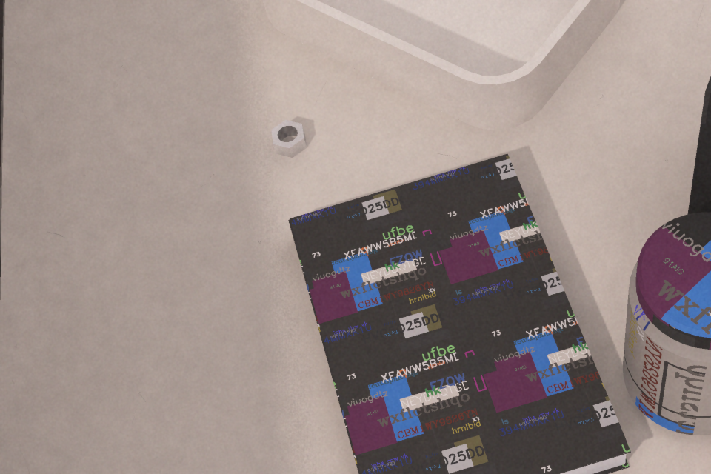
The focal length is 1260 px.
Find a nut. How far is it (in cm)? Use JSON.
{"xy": [286, 132], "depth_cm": 77.6}
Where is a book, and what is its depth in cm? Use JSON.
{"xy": [454, 332], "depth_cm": 66.8}
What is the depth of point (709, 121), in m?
0.578
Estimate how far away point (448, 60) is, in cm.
79.0
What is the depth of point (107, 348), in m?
0.717
